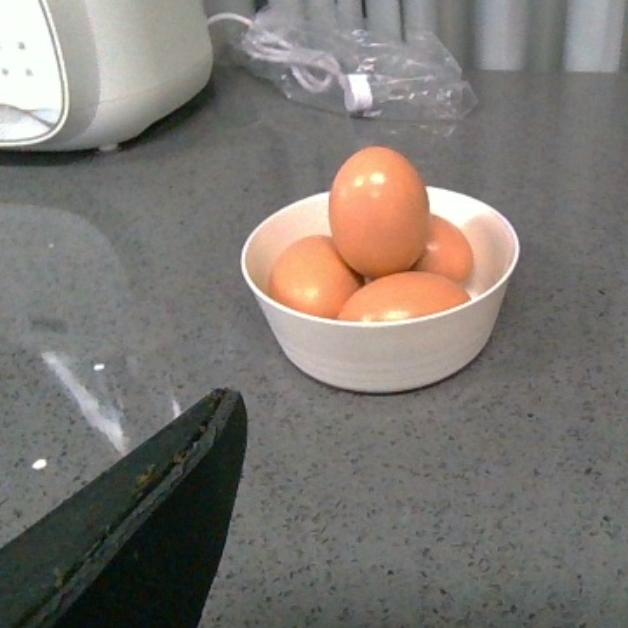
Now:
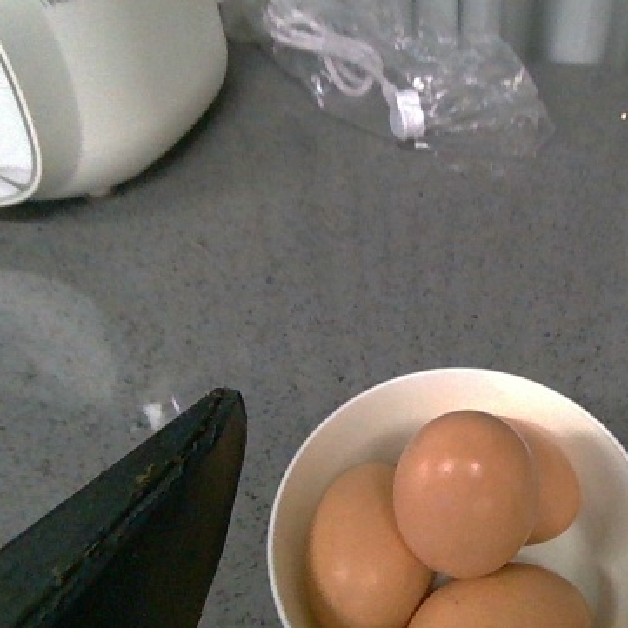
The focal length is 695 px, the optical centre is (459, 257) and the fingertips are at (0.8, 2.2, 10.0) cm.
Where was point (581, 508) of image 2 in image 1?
[475, 271]
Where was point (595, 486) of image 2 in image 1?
[485, 251]
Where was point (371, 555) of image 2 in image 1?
[315, 273]
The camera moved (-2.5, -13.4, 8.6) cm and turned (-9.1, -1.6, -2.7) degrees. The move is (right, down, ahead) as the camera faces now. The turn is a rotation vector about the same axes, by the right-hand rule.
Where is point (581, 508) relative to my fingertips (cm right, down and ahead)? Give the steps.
In image 1: (475, 271)
Lens distortion: small
Corrected for the turn = (475, 271) rotated by (9.1, 1.6, 2.7) degrees = (497, 161)
Shift in y = 161 - 508 = -347 px
Pixels from centre = 161 - 257 = -96 px
Depth = (focal length * move down - pixels from centre * move ahead) / shift = (695 * (-13.4) - (-96) * 8.6) / (-347) = (-9313 - (-825.6)) / (-347) = -8487.4 / (-347) = 24.5 cm
Right of the camera = (x - centre x) * depth / focal length = (581 - 459) * 24.5 / 695 = 4.3 cm
Down from the camera = (y - centre y) * depth / focal length = (508 - 257) * 24.5 / 695 = 8.8 cm
From the fingertips = (right, down, depth) - fingertips = (4.3, 8.8, 24.5) - (0.8, 2.2, 10.0) = (3.5, 6.6, 14.5) cm
Would the fingertips close on that exact spot? no
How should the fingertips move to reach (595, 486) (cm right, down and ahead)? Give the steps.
In image 1: (485, 251)
Lens distortion: small
Corrected for the turn = (485, 251) rotated by (9.1, 1.6, 2.7) degrees = (508, 141)
Shift in y = 141 - 486 = -345 px
Pixels from centre = 141 - 257 = -116 px
Depth = (focal length * move down - pixels from centre * move ahead) / shift = (695 * (-13.4) - (-116) * 8.6) / (-345) = (-9313 - (-997.6)) / (-345) = -8315.4 / (-345) = 24.1 cm
Right of the camera = (x - centre x) * depth / focal length = (595 - 459) * 24.1 / 695 = 4.7 cm
Down from the camera = (y - centre y) * depth / focal length = (486 - 257) * 24.1 / 695 = 7.9 cm
From the fingertips = (right, down, depth) - fingertips = (4.7, 7.9, 24.1) - (0.8, 2.2, 10.0) = (3.9, 5.7, 14.1) cm
Would the fingertips close on that exact spot? no
